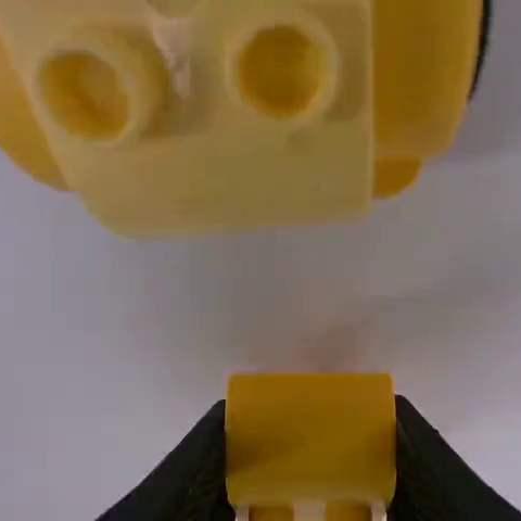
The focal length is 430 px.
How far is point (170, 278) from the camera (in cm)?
9.8
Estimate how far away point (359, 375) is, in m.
0.08
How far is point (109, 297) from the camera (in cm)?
10.1
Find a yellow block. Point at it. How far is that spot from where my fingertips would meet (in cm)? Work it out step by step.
Where the fingertips would meet: at (313, 421), depth ≈ 9.5 cm
Yellow block: at (310, 418), depth ≈ 7.8 cm
Ahead = object depth − fingertip depth = 7.8 − 9.5 = -1.7 cm
Right of the fingertips ≈ -0.1 cm
Down from the fingertips ≈ -0.7 cm
Distance = √(ahead² + right² + down²) = √((-1.7)² + (-0.1)² + (-0.7)²) = 1.8 cm
